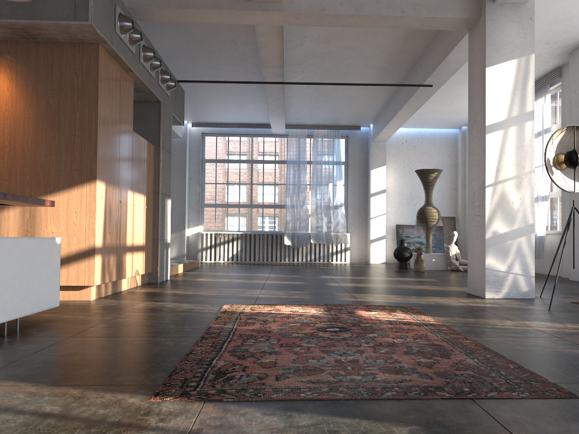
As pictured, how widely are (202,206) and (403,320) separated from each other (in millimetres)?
11228

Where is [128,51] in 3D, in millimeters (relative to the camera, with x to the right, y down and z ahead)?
(-2156, -2085, 5902)

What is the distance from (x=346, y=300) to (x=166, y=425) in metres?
3.82

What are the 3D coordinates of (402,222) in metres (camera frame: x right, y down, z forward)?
(2.70, -0.15, 14.79)

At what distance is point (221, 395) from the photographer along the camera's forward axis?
2089 millimetres

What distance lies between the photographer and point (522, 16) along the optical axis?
19.4ft

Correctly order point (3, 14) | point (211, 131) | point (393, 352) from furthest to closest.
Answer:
point (211, 131)
point (3, 14)
point (393, 352)

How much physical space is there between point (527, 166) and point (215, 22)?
4171 millimetres

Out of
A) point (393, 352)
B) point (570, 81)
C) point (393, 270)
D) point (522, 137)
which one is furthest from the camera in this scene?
point (393, 270)

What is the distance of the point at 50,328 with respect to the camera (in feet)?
11.9

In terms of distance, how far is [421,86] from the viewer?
8.71m

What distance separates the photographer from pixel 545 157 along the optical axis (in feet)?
17.2

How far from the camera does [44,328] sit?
11.9 ft

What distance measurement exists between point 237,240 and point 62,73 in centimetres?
922

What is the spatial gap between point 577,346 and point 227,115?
38.0 ft

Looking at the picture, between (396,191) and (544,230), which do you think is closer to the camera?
(544,230)

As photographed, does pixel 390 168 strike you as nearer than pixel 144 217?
No

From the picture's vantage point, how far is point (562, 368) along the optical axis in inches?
103

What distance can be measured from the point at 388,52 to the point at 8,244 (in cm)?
720

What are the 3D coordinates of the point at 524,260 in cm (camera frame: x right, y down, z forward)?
(249, 38, 583)

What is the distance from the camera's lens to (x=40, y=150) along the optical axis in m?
5.21

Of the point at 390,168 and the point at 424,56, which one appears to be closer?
the point at 424,56

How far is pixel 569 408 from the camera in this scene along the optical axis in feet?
6.50
